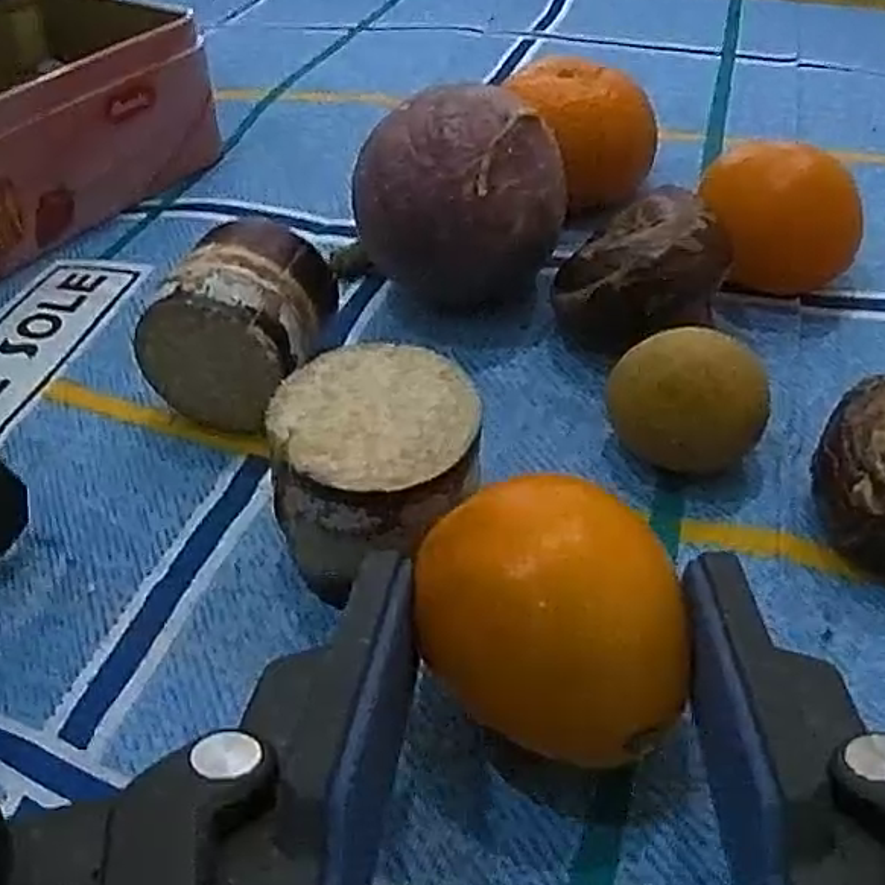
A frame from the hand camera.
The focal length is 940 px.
(1) With x counting up from the image's left edge, would assigning the small green-yellow fruit located at (688, 399)'s x to the orange located at (552, 618) by mistake give an x that is too small or too large? Return JSON.
Solution: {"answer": "too large"}
(2) In this frame rotated by 180 degrees, is the small green-yellow fruit located at (688, 399) to the right or left of the orange located at (552, 618)? Return JSON.
Solution: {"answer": "left"}
(3) If y increases upward from the bottom of the image, is the y of the small green-yellow fruit located at (688, 399) minus the y of the orange located at (552, 618) positive or negative? Return JSON.
Solution: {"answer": "positive"}
(4) In a depth map where nearer surfaces are rendered brighter, which of the orange located at (552, 618) or the small green-yellow fruit located at (688, 399) would appear brighter? Return JSON.
Solution: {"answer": "the orange"}
